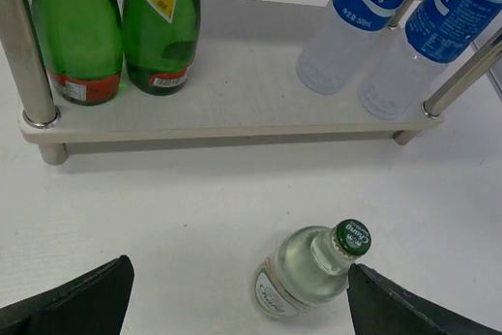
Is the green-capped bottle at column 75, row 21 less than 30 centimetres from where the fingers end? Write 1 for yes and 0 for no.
1

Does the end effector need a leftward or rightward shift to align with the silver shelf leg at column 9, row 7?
Left

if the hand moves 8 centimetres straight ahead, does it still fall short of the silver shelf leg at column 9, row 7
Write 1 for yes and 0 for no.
1

